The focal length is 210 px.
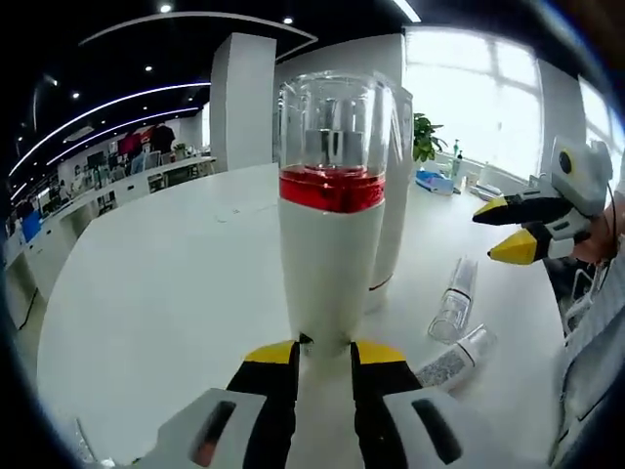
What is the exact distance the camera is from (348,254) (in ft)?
0.254

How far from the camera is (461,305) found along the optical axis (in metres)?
0.147

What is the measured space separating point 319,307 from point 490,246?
0.387 metres

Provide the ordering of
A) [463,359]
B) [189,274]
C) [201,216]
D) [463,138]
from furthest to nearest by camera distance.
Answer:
[463,138]
[201,216]
[189,274]
[463,359]

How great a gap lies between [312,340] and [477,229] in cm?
44.8

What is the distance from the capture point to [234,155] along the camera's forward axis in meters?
2.141

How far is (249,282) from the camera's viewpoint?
0.211 metres

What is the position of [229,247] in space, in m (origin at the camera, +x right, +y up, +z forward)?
(-0.131, -0.001, 0.271)

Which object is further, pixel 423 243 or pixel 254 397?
pixel 423 243

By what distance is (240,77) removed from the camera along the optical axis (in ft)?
5.449

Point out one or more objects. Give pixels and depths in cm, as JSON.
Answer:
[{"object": "white tube", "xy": [393, 195], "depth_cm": 12.9}, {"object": "white bottle", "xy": [329, 234], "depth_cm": 7.2}, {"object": "potted plant", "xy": [422, 138], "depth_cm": 76.9}, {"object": "large white round table", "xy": [166, 282], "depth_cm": 19.7}]

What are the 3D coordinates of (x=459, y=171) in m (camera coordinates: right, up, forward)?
(0.749, 0.409, 0.883)

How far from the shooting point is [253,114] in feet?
6.699

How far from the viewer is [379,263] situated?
153 mm

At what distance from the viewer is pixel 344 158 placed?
64 millimetres

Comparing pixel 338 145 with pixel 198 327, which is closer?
pixel 338 145

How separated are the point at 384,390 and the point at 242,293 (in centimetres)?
17.1

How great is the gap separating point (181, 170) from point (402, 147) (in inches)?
119.18
